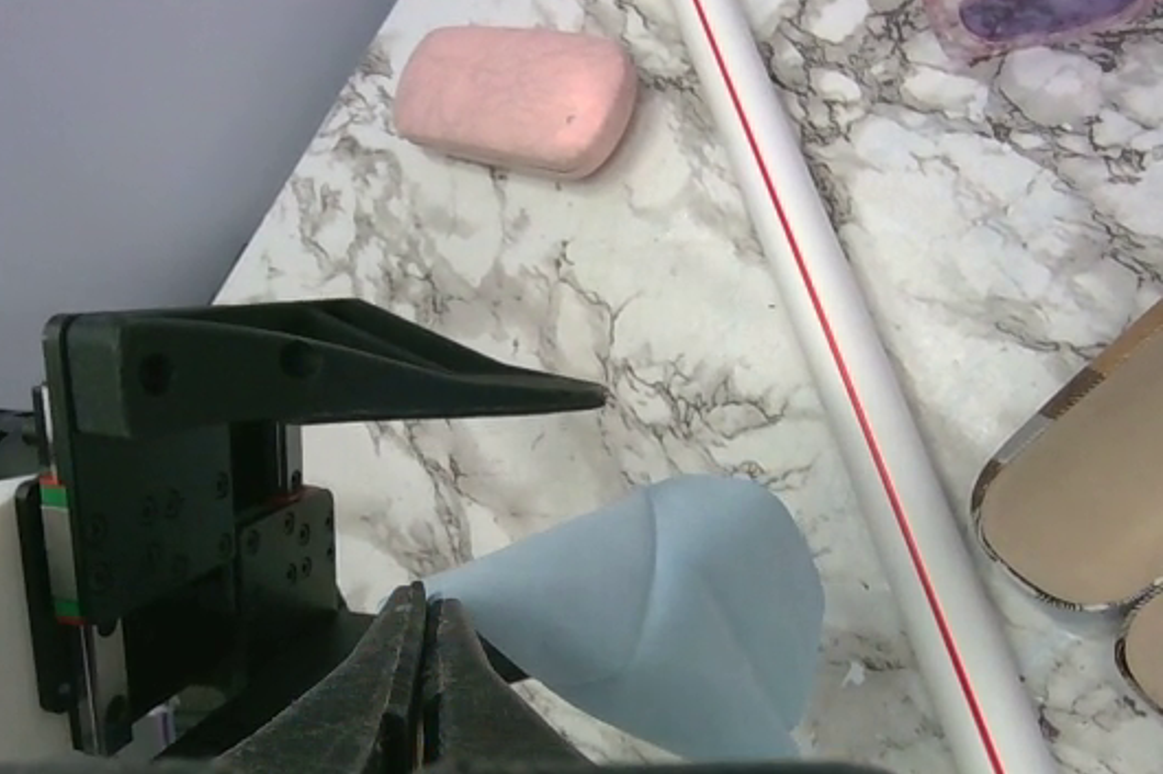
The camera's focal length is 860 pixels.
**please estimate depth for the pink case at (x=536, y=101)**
I'd estimate 15.7 inches.

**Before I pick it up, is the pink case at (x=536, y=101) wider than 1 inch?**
Yes.

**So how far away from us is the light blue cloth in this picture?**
About 6.8 inches.

